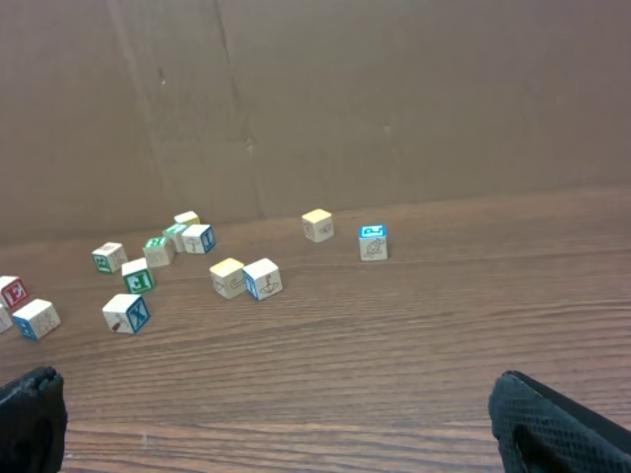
Q1. Give me the depth of the small letter cube at pixel column 226, row 273. Report lengths in metres. Just the number.
A1. 0.464

Q2. In order to align with the small letter cube at pixel column 226, row 273, should the arm translate left or right?
A2. left

